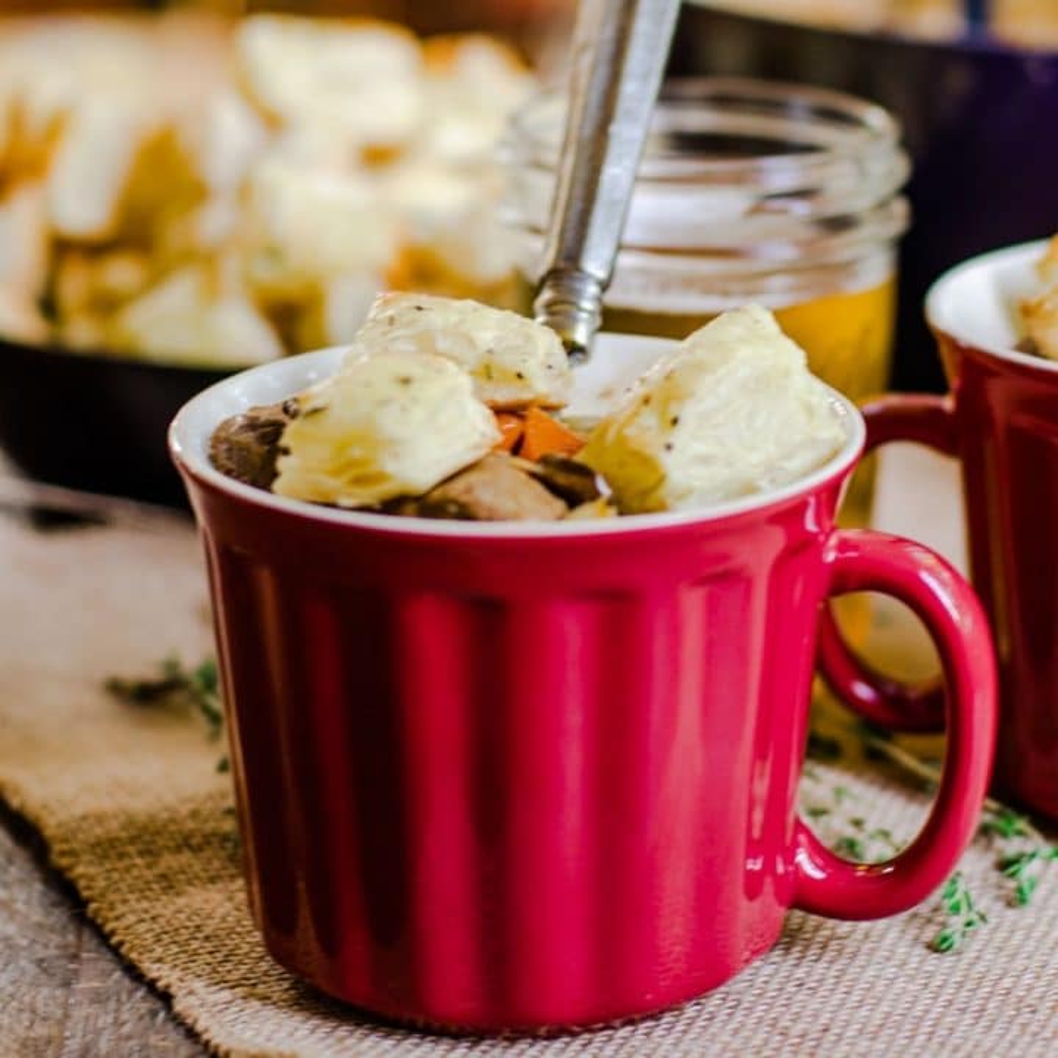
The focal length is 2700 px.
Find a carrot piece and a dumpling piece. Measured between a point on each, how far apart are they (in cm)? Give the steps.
Carrot piece: at (547, 437), depth ≈ 46.1 cm
Dumpling piece: at (717, 420), depth ≈ 44.2 cm
Gap across the image ≈ 2.8 cm
Depth gap = 46.1 − 44.2 = 1.9 cm
Distance = √(gap across the image² + depth gap²) = √(2.8² + 1.9²) = 3.4 cm
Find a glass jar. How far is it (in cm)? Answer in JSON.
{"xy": [744, 219], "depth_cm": 61.0}
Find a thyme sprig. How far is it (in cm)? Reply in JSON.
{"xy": [178, 692], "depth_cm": 62.4}
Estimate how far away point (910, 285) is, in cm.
75.3
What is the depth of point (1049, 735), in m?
0.53
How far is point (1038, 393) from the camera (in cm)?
50.4
